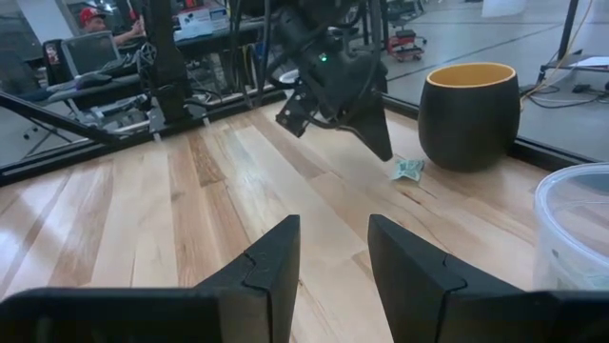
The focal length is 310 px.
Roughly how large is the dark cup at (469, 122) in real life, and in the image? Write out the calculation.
Actual size ~ 12.7 cm
Edges: (469, 64), (469, 171)
Size in pixels = 171 - 64 = 107 px
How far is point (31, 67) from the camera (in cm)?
352.7
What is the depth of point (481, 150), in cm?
32.9
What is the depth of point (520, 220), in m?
0.285
